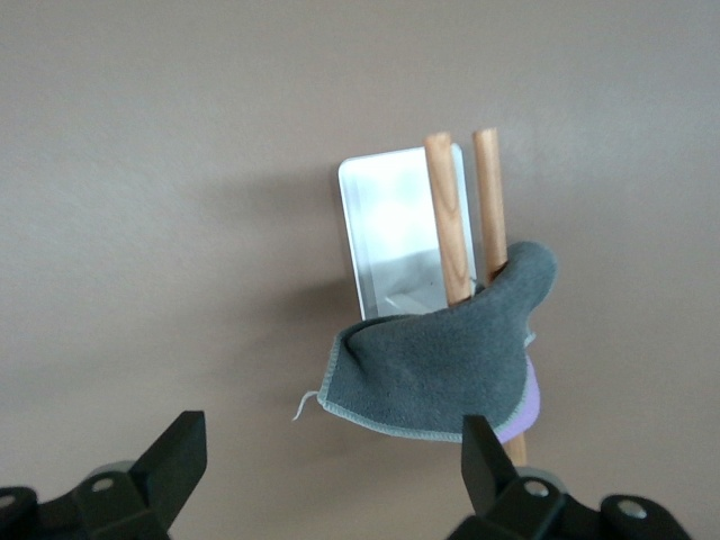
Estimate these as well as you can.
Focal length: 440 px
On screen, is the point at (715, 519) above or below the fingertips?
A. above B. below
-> B
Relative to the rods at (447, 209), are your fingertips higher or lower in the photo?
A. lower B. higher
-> A
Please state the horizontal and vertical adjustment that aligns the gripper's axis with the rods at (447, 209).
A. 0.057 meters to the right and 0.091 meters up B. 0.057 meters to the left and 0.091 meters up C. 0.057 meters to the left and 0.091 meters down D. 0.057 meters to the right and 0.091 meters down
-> A
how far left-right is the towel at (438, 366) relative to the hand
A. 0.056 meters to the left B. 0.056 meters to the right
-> B
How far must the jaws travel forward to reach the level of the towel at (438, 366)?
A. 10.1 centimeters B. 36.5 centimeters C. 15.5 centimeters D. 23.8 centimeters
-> A
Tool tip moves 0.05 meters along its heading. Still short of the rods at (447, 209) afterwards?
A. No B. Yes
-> B
